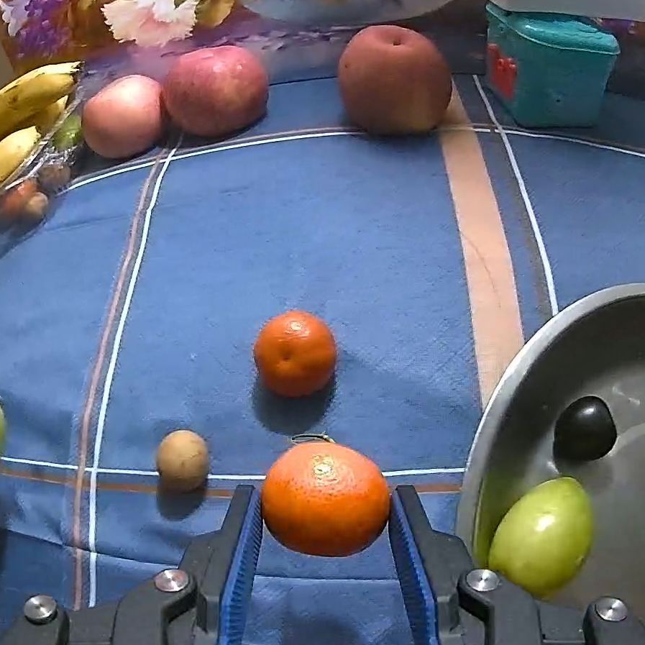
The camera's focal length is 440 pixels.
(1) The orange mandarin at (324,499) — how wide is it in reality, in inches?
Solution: 1.3 in
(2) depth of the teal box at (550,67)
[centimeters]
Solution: I'd say 20.3 cm.
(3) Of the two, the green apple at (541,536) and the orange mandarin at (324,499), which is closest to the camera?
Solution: The orange mandarin is closer.
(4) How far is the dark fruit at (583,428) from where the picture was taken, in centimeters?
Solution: I'd estimate 16.4 cm.
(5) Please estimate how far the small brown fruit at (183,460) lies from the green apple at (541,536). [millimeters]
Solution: Around 148 mm.
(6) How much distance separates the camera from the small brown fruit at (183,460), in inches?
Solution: Estimated at 7.2 in.
